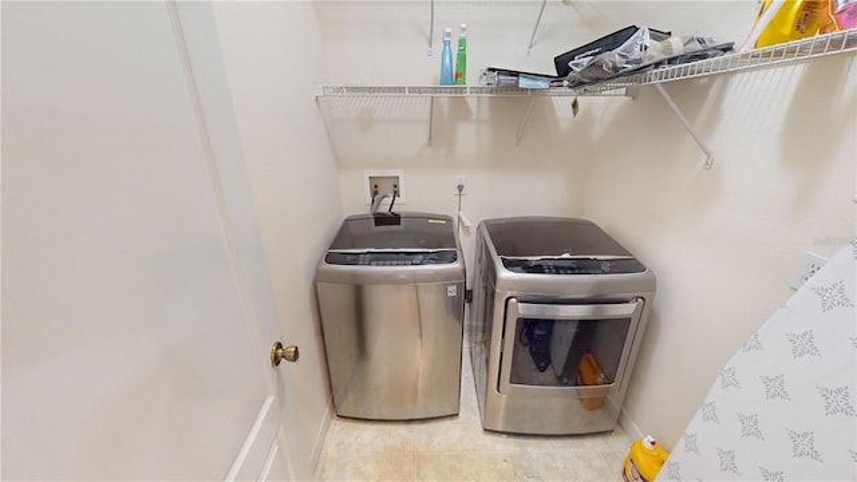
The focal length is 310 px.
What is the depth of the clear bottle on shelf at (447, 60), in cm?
148.1
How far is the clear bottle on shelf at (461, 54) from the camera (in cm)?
148.0
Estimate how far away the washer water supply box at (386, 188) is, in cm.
186.9
